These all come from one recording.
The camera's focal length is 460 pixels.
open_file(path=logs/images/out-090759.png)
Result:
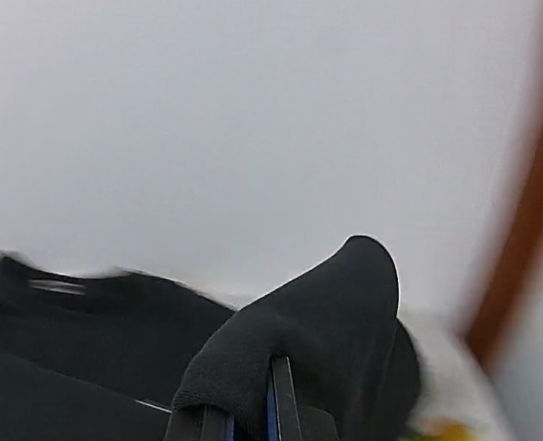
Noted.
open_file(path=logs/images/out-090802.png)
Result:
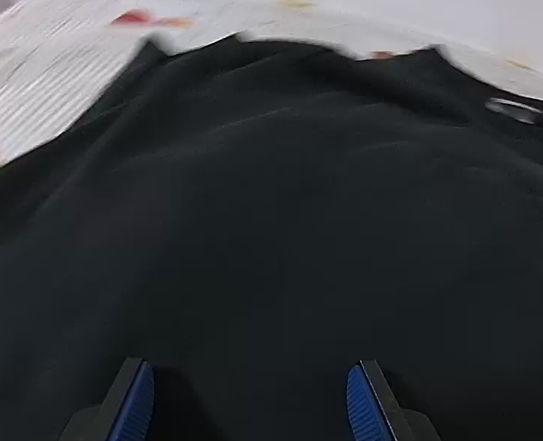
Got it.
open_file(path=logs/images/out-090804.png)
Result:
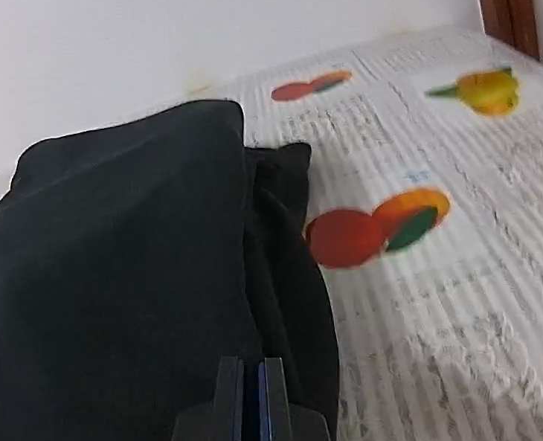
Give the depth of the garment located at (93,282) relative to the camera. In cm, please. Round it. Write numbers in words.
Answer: sixteen centimetres
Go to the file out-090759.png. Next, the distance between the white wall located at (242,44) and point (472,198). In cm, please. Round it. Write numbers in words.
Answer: thirty-three centimetres
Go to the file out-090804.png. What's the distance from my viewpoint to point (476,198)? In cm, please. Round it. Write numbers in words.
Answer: twenty-four centimetres
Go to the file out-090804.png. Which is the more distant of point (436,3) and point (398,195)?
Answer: point (436,3)
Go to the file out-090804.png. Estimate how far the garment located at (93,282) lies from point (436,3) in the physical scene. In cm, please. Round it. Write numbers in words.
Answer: fifty-two centimetres
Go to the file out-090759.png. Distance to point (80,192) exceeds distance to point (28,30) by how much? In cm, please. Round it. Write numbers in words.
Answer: eight centimetres
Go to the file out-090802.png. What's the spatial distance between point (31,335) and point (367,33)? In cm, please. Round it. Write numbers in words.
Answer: forty centimetres
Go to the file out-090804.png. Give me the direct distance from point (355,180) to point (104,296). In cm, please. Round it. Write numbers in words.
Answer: eighteen centimetres
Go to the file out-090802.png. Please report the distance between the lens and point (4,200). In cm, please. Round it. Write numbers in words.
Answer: eighteen centimetres
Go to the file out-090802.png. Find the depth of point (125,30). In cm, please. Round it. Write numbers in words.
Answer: thirty-eight centimetres
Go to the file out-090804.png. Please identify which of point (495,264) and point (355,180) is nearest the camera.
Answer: point (495,264)
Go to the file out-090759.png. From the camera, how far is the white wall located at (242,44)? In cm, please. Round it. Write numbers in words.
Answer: forty-five centimetres
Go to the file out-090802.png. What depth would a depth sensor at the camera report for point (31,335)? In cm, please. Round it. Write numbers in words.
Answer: fourteen centimetres
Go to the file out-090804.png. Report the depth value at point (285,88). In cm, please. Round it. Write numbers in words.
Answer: forty-six centimetres
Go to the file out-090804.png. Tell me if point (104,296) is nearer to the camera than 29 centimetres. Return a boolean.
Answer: true
